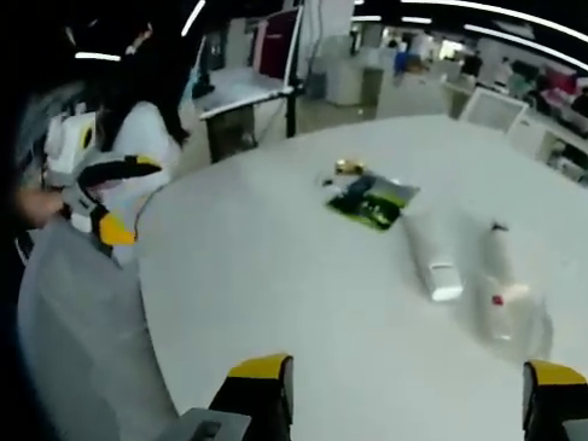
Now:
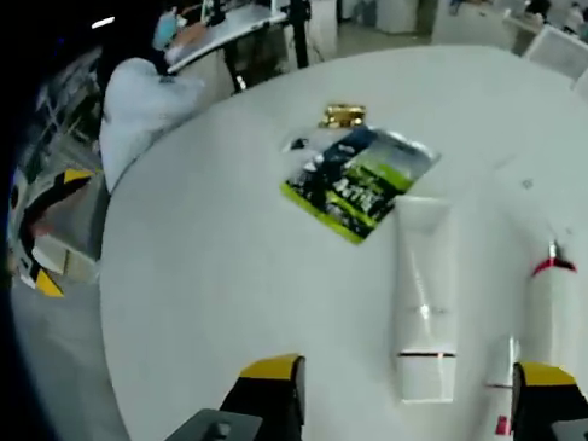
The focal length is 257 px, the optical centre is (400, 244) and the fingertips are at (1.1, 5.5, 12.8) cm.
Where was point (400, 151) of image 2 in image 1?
[393, 187]
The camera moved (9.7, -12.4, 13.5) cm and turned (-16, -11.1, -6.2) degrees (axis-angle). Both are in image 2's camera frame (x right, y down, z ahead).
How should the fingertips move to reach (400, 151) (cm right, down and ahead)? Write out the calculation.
Same point in image 1: (393, 187)
Lens distortion: small
With the camera's turn undone = (393, 187) rotated by (16, 11.1, 6.2) degrees = (457, 105)
Shift in x = 457 − 400 = 57 px
Pixels from centre = 457 − 400 = 57 px
Depth = (focal length × move right − pixels from centre × move ahead) / shift = (257 × 9.7 − 57 × 13.5) / 57 = (2492.9 − 769.5) / 57 = 1723.4 / 57 = 30.2 cm
Right of the camera ≈ -0.1 cm
Down from the camera ≈ -11.5 cm
From the fingertips = (right, down, depth) − fingertips = (-0.1, -11.5, 30.2) − (1.1, 5.5, 12.8) = (-1.2, -17.0, 17.4) cm
Would closing now pinch that exact spot? no
